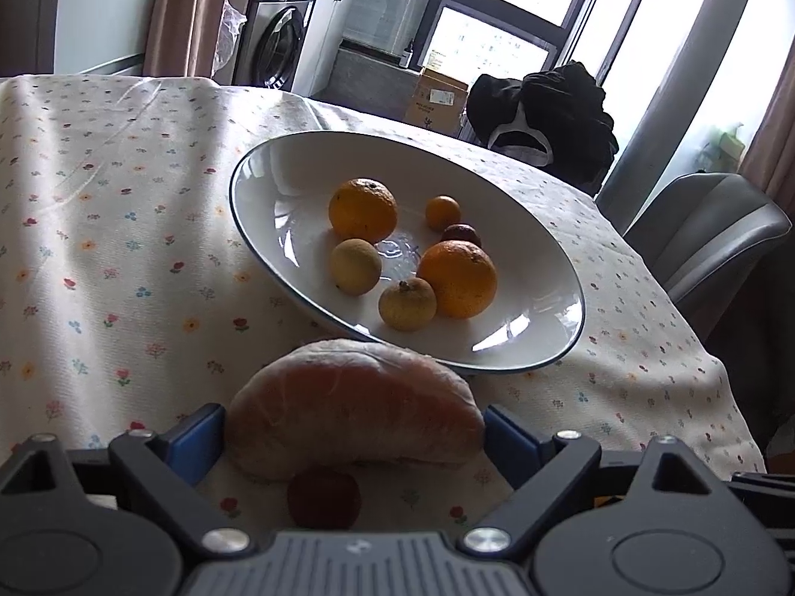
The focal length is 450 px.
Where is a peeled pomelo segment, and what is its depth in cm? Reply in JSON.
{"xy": [357, 414], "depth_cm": 14.2}
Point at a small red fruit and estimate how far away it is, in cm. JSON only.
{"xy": [325, 498], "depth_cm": 13.6}
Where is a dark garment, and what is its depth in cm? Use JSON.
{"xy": [549, 108], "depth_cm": 104.1}
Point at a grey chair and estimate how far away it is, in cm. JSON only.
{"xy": [711, 228], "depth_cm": 86.3}
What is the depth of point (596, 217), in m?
0.477
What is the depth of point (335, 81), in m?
2.615
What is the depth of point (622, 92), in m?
1.382
